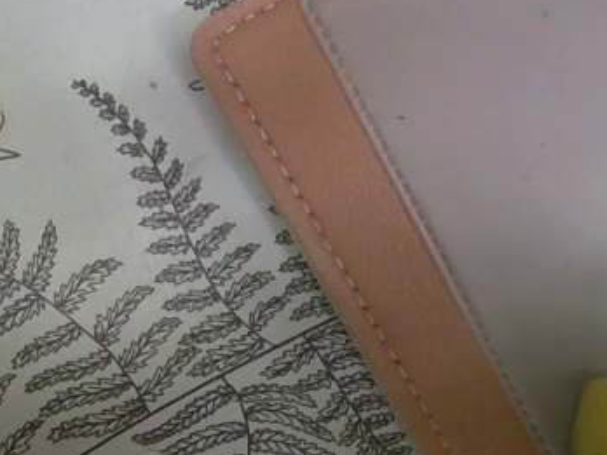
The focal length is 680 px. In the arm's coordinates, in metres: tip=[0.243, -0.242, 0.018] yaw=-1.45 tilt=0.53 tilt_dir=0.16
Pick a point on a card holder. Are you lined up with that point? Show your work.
Card holder: pixel (412, 258)
Going straight down, the gripper lands at: (239, 410)
Offset right in the picture ≈ 0.025 m
Offset up in the picture ≈ 0.021 m
Picture right, in the arm's axes = (cos(yaw), sin(yaw)) = (cos(-1.45), sin(-1.45)) = (0.121, -0.993)
Picture up, in the arm's axes = (-sin(yaw), cos(yaw)) = (0.993, 0.121)
Move = offset right * picture right + offset up * picture up = 0.025 * (0.121, -0.993) + 0.021 * (0.993, 0.121) = (0.024, -0.022) m
New position = tip + move = (0.243, -0.242) + (0.024, -0.022) = (0.267, -0.264) m
Distance to move = sqrt(0.024^2 + (-0.022)^2) = 0.033 m
Lined up (within 0.02 m)? 0.033 >= 0.02, so no
